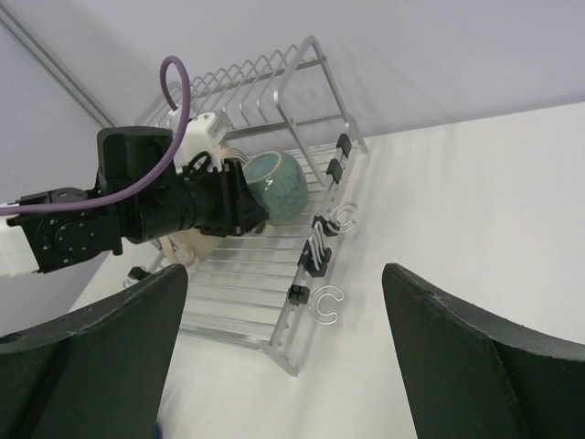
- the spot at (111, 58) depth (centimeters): 75
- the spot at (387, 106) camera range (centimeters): 64
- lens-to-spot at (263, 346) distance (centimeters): 40
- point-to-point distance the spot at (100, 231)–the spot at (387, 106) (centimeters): 52
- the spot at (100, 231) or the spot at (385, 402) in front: spot at (100, 231)
